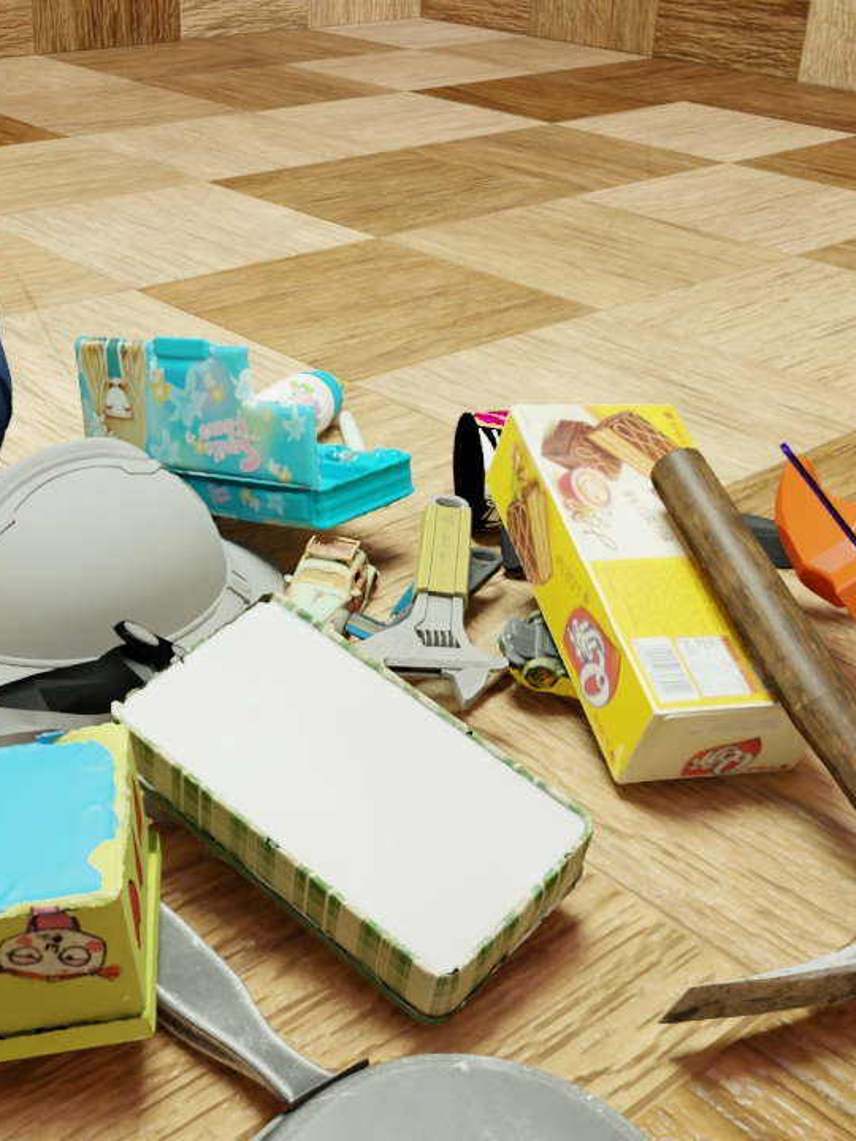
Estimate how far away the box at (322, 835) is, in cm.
65.5
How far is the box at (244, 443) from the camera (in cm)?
96.7
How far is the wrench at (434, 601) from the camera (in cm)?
84.1
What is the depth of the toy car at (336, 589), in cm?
89.0
